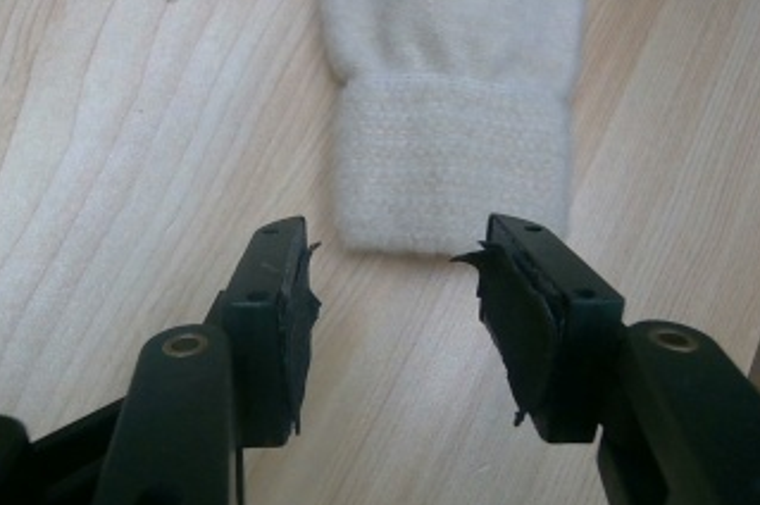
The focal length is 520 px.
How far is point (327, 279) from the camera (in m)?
0.162
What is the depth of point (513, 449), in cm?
16.3
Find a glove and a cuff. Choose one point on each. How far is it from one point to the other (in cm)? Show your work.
Glove: at (456, 53), depth ≈ 15.7 cm
Cuff: at (451, 144), depth ≈ 15.4 cm
Offset in the image plane ≈ 2.8 cm
Depth offset = 15.7 - 15.4 = 0.3 cm
Total distance = √(offset in the image plane² + depth offset²) = √(2.8² + 0.3²) = 2.8 cm
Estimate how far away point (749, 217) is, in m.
0.188
